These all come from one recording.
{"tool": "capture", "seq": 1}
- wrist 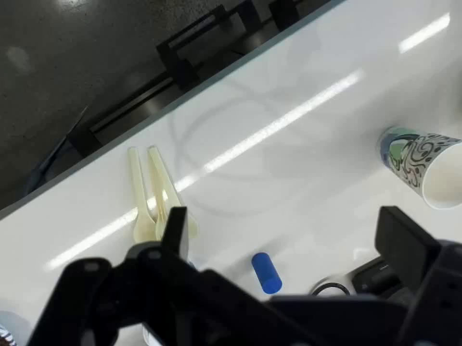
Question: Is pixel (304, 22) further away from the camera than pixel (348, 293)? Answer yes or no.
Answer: no

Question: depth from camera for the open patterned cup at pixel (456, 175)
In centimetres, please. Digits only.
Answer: 46.3

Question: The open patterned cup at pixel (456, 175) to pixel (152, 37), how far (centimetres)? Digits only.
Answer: 101.1

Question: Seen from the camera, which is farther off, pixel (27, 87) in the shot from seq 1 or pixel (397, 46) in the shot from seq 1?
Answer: pixel (27, 87) in the shot from seq 1

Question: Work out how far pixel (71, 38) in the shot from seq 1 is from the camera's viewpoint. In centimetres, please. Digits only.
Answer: 113.0

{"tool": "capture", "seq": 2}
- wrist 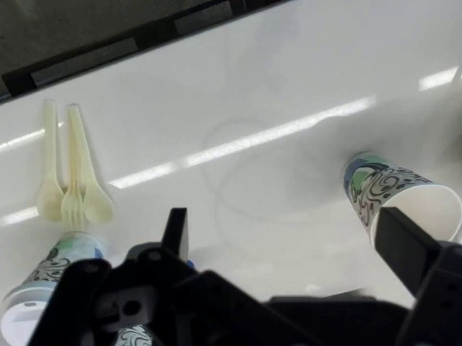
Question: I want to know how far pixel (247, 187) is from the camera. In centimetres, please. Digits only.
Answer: 43.2

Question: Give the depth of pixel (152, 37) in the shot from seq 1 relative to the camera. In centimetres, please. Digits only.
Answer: 117.6

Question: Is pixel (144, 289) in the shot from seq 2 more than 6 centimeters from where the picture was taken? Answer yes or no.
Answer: yes

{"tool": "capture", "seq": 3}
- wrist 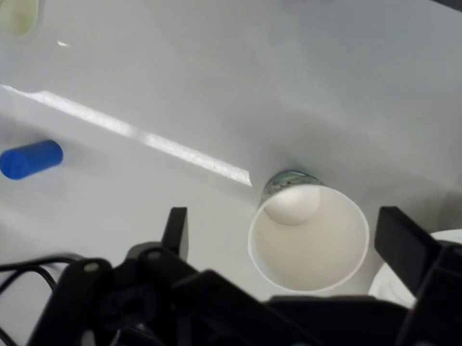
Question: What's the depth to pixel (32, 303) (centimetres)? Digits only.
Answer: 42.0

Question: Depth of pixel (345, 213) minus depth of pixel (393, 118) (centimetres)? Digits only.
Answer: -5.9

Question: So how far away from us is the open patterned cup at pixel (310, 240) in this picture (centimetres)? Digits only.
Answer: 33.9

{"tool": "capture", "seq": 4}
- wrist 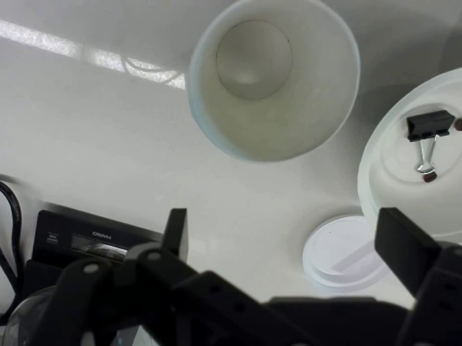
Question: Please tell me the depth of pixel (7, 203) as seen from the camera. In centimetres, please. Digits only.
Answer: 32.9

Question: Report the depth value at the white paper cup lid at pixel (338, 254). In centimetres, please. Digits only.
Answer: 36.3

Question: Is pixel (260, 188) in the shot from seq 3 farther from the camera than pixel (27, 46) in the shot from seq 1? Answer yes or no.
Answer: no

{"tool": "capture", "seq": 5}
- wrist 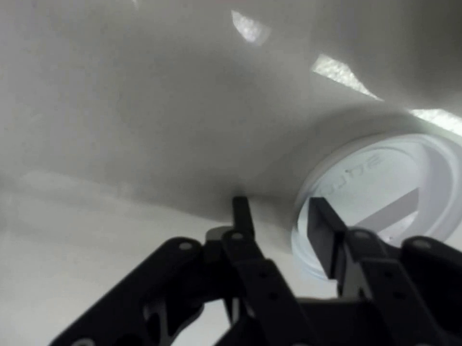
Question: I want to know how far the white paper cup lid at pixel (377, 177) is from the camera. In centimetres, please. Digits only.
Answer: 17.4

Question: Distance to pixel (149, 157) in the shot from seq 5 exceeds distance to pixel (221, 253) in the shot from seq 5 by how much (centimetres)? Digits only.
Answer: 2.6

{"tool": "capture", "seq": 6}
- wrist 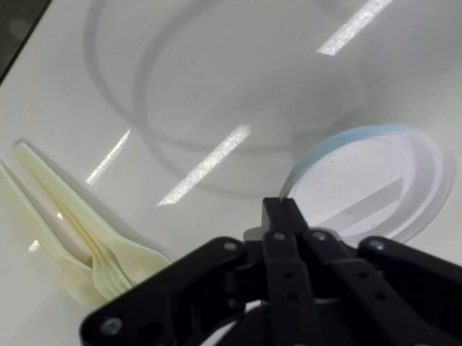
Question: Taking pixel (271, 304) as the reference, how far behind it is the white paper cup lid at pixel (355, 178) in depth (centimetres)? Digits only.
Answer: 12.5

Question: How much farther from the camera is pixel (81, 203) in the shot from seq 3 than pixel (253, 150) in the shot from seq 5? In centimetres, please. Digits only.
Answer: 23.1

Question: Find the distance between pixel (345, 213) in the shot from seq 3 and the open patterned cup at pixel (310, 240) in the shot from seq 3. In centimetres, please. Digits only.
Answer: 6.2

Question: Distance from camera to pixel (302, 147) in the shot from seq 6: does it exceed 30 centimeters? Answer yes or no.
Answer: no

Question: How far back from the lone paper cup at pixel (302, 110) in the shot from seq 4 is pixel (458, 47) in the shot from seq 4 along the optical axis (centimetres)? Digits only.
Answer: 5.0

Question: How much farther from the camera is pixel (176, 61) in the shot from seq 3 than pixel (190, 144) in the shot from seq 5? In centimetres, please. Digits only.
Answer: 19.7

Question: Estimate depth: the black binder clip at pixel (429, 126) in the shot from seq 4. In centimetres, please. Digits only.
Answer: 30.2

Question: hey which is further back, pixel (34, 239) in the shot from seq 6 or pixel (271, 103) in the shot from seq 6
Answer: pixel (34, 239) in the shot from seq 6

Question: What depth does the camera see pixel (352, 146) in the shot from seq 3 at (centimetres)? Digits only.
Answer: 35.6

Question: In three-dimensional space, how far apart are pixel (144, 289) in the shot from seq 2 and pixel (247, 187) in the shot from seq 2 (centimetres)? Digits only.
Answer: 32.6

